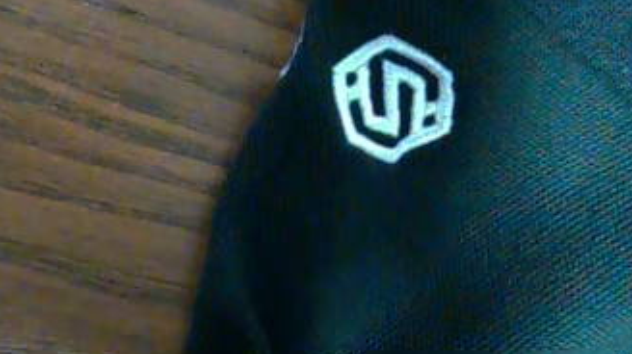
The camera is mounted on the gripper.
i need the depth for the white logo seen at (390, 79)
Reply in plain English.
I'd say 10.1 cm.
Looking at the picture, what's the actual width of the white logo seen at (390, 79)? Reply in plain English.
It's about 2.0 cm across.
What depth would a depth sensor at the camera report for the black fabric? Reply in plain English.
I'd estimate 10.6 cm.
